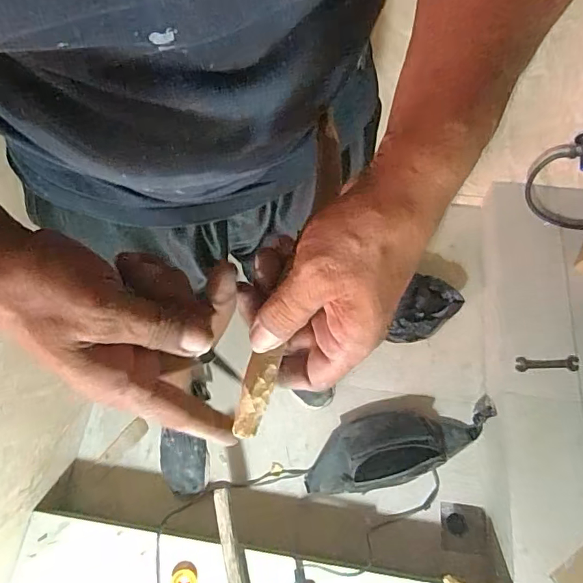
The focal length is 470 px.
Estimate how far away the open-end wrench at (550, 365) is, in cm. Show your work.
Opposite edges: (514, 364), (579, 363)
Real size parallel to the image plane: about 14.9 cm
Apparent size = sqrt((579 - 514)^2 + (364 - 363)^2) = 65 px
Depth = focal length * real size / apparent size = 470 * 14.9 / 65 = 107.7 cm
